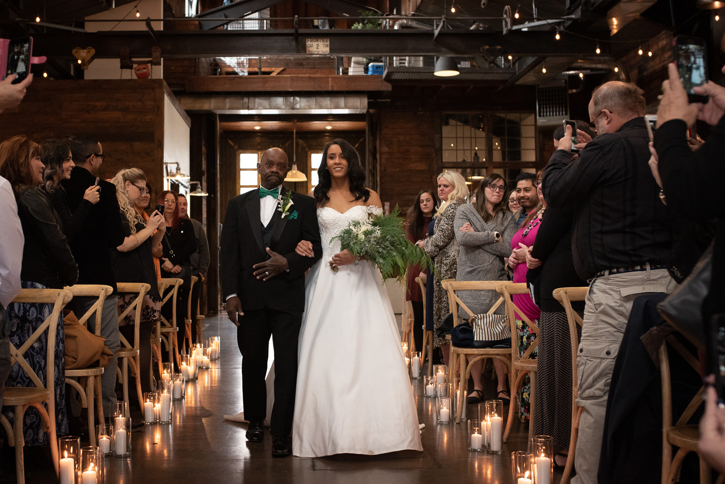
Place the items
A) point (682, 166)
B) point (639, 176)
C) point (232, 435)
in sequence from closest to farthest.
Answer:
point (682, 166) → point (639, 176) → point (232, 435)

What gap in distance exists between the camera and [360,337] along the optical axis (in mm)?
4469

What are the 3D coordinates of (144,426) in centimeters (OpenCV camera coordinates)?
(-149, 126, 517)

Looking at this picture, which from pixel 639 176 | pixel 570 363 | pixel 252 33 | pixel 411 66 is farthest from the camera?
pixel 411 66

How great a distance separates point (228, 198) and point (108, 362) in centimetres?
1311

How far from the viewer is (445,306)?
22.8ft

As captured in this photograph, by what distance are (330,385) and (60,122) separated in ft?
27.0

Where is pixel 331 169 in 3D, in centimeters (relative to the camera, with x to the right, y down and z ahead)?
(-20, -45, 478)

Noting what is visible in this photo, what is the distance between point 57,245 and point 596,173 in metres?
2.71

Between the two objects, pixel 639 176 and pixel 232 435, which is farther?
pixel 232 435

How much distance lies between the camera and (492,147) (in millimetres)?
16703

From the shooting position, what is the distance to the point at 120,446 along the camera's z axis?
4.30m

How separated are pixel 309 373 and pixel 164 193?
424cm

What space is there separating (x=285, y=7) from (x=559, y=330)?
1768 centimetres

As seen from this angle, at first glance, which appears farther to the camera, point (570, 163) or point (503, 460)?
point (503, 460)

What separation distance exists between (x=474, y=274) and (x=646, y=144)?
3.13 meters

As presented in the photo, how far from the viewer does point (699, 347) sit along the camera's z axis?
2145 millimetres

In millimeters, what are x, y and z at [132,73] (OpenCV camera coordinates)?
(-3964, -2912, 13009)

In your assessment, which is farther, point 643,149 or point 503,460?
point 503,460

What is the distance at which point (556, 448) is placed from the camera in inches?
165

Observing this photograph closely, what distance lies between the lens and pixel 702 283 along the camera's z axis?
1.73m

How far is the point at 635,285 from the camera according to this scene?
3.09m

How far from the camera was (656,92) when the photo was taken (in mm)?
11355
